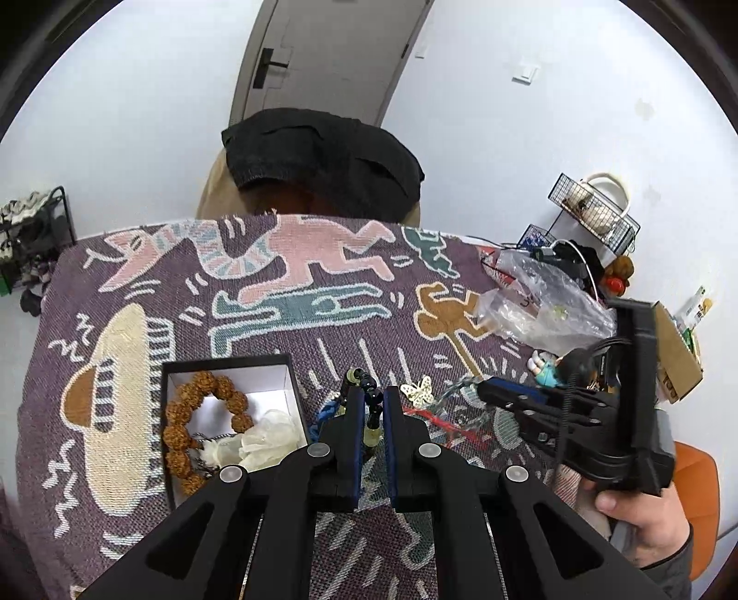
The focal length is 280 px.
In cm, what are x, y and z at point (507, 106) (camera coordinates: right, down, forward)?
(52.5, -82.9, 77.2)

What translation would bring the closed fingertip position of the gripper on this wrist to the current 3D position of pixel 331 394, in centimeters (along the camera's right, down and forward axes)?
(-3.8, 3.5, 13.3)

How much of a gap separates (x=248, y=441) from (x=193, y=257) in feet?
0.895

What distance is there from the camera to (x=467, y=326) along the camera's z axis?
0.406 meters

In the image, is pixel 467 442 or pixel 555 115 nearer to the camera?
pixel 467 442

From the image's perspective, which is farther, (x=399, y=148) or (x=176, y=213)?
(x=176, y=213)

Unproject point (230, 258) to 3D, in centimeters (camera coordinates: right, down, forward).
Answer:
(-19.1, -8.5, 34.4)

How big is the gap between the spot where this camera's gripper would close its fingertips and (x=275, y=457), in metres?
0.094

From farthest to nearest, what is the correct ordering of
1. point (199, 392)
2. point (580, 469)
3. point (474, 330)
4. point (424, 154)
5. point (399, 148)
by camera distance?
point (424, 154) → point (399, 148) → point (474, 330) → point (199, 392) → point (580, 469)

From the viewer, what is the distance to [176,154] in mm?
1030

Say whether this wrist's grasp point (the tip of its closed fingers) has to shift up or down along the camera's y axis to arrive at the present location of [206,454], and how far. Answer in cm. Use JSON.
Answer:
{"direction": "down", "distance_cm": 5.6}

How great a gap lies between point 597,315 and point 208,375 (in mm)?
553

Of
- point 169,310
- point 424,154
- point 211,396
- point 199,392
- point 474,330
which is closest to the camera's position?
point 199,392

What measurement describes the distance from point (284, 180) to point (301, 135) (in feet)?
0.367

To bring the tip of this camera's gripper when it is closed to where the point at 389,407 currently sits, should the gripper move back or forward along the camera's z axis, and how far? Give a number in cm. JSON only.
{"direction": "back", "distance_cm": 2.3}

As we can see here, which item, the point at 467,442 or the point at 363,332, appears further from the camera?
the point at 363,332

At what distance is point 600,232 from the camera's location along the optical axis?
1.811 ft

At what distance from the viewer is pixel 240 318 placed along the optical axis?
287 millimetres

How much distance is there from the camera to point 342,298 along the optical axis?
0.361 meters

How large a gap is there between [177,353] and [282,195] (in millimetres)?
419

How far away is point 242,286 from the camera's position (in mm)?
319

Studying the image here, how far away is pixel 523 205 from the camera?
2.776 ft

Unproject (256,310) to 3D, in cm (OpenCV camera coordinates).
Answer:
(-12.9, -1.1, 30.2)

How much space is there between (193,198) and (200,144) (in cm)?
33.1

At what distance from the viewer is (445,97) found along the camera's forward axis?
100.3 cm

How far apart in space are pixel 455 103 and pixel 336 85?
0.672 m

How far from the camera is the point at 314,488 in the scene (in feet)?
0.222
